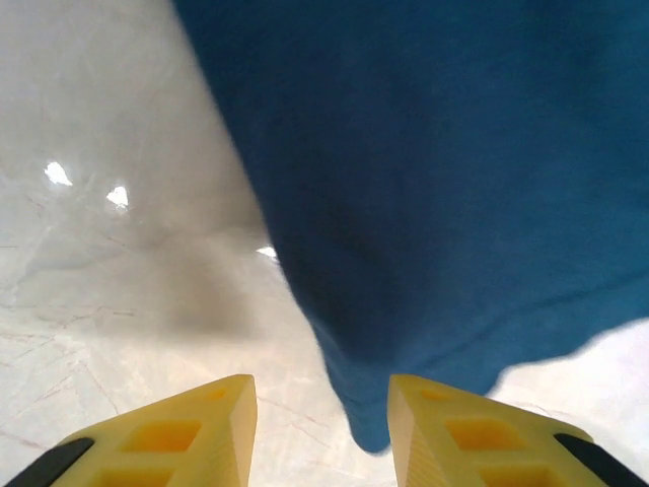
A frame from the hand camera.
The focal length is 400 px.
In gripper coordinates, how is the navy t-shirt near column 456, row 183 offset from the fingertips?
The gripper should go 0.032m right, 0.045m up and 0.022m forward.
